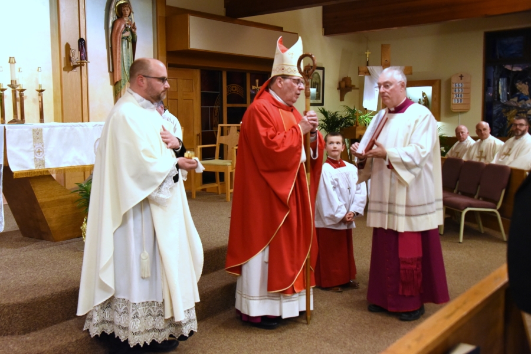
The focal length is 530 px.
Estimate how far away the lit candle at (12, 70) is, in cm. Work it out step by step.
Edge pixels: (11, 56), (14, 83)
Real span ≈ 24.8 cm
Apparent span = √((14 - 11)² + (83 - 56)²) = 27 px
Depth = focal length × real span / apparent span = 530 × 24.8 / 27 = 486.8 cm
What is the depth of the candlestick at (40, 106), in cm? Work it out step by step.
Edge pixels: (39, 85), (43, 122)
Real span ≈ 38.1 cm
Apparent span = √((43 - 39)² + (122 - 85)²) = 37 px
Depth = focal length × real span / apparent span = 530 × 38.1 / 37 = 545.8 cm
